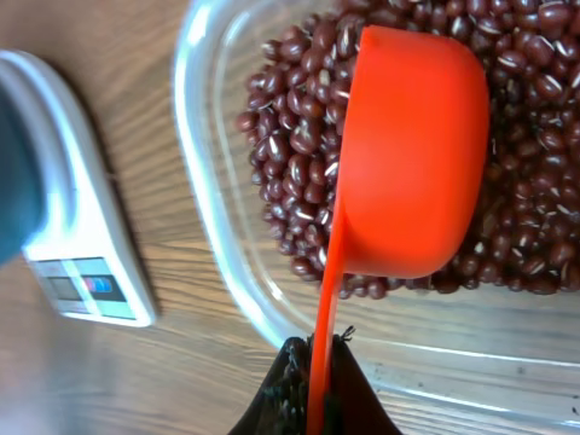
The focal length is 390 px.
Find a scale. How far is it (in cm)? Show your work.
Location: (77, 251)
Opposite edges: (6, 50), (105, 322)
Size in the image = √((105 - 6)² + (322 - 50)²) = 289 px
Physical size ≈ 21.5 cm
Depth = focal length × physical size / size in the image = 390 × 21.5 / 289 = 29.0 cm
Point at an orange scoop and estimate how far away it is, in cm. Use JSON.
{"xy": [418, 106], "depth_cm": 9.0}
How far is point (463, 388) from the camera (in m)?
0.176
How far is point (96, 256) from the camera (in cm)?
28.9
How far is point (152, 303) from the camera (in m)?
0.296
